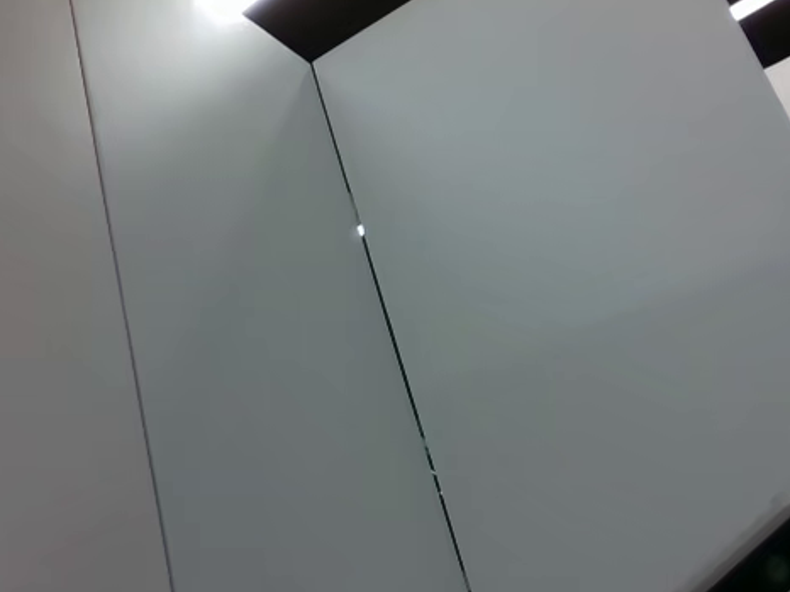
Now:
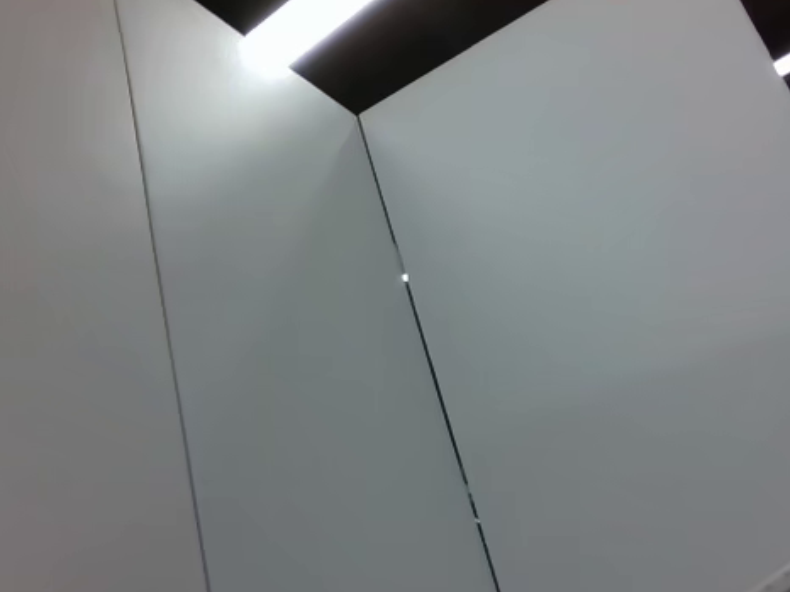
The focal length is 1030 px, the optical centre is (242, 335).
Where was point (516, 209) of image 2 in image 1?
[472, 160]
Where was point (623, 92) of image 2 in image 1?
[580, 40]
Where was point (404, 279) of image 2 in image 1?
[360, 231]
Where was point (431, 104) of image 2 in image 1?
[387, 52]
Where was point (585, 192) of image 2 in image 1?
[542, 142]
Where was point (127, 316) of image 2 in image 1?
[76, 273]
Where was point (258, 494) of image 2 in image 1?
[213, 454]
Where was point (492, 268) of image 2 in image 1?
[448, 220]
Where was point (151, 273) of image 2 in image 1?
[101, 229]
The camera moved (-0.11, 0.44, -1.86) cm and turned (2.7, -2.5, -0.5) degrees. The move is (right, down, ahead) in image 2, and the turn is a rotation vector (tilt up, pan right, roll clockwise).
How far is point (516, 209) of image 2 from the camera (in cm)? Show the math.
Match in image 1: (472, 160)
Lens distortion: small
With the camera's turn undone = (472, 160) rotated by (-2.7, 2.5, 0.5) degrees = (519, 210)
Shift in x = 519 - 516 = 3 px, too small to triangulate
Depth by eye: about 114.4 cm
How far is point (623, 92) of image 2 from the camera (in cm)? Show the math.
Match in image 1: (580, 40)
Lens distortion: small
With the camera's turn undone = (580, 40) rotated by (-2.7, 2.5, 0.5) degrees = (628, 91)
Shift in x = 628 - 623 = 5 px, too small to triangulate
Depth by eye: about 109.4 cm
